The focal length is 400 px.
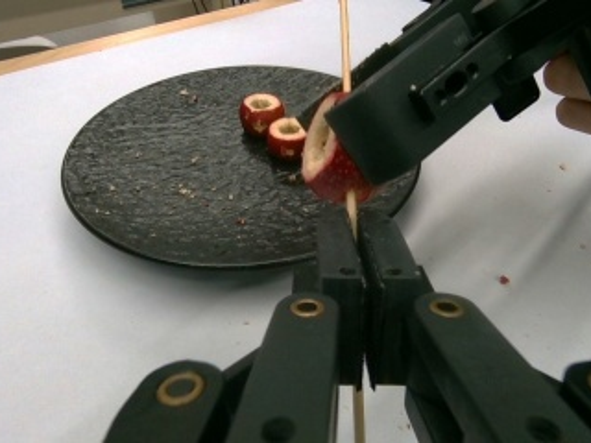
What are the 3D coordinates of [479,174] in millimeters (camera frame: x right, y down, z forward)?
(121, -31, 257)

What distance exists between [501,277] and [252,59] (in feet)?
0.999

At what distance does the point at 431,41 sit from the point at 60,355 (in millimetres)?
180

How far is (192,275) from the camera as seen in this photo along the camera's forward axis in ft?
0.651

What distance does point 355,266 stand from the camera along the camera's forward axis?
0.082m

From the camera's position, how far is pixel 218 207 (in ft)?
0.718

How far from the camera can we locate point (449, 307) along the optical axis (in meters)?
0.071

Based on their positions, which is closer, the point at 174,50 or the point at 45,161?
the point at 45,161

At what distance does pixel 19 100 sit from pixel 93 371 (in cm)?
26.9

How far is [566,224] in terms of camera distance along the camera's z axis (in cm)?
22.2

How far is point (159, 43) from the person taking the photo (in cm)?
41.8

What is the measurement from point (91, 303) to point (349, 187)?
14.4cm

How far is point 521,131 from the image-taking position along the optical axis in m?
0.295

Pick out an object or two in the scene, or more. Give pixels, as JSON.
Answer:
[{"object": "skewer", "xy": [344, 43]}]

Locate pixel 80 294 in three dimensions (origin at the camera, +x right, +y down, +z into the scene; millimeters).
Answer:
(-101, 34, 191)

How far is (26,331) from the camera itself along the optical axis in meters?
0.177

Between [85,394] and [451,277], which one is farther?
[451,277]

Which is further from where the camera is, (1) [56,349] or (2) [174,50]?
(2) [174,50]
